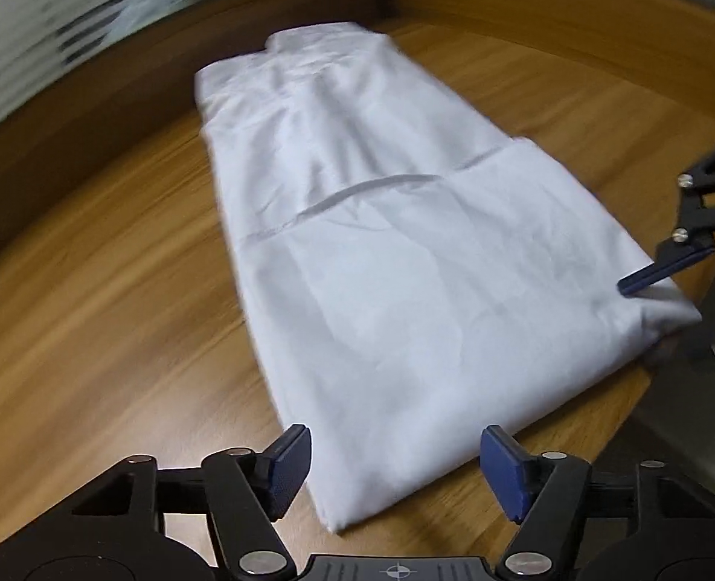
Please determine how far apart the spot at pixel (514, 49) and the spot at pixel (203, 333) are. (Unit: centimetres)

45.5 centimetres

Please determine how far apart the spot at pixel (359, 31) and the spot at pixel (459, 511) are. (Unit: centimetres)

46.7 centimetres

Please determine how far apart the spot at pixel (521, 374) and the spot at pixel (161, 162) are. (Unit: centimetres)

42.1 centimetres

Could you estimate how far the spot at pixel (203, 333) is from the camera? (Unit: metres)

0.276 metres

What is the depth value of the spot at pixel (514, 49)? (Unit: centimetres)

46.1 centimetres

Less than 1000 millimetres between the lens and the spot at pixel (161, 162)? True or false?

True

